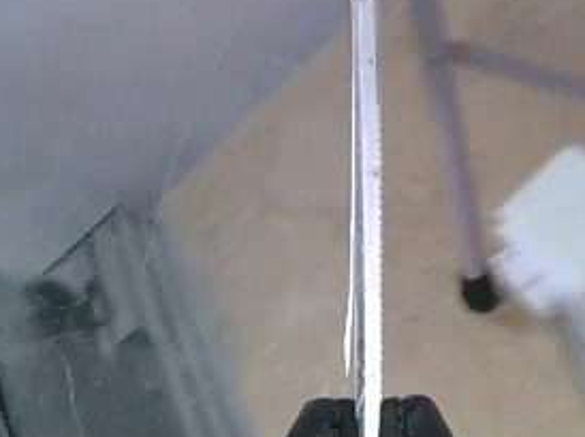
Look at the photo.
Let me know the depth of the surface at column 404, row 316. roughly 0.483 m
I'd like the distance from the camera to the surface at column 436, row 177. roughly 0.542 m
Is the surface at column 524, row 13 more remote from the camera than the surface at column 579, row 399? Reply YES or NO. YES
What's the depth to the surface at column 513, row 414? roughly 0.393 m
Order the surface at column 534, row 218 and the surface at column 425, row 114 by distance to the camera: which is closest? the surface at column 534, row 218
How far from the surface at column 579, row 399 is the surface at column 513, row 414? roughly 0.034 m
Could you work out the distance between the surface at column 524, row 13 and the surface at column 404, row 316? roughly 0.256 m
